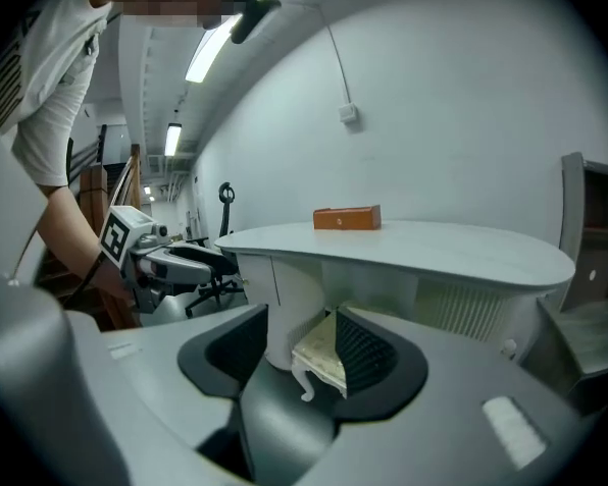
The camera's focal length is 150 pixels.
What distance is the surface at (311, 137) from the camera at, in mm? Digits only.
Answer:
867
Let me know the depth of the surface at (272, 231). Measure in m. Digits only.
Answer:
0.730
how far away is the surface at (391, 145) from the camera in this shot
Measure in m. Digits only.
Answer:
0.597
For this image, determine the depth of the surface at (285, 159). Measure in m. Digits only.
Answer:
1.062
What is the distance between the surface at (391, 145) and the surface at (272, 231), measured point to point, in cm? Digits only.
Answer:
71.2
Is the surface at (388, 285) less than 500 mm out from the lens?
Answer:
No.
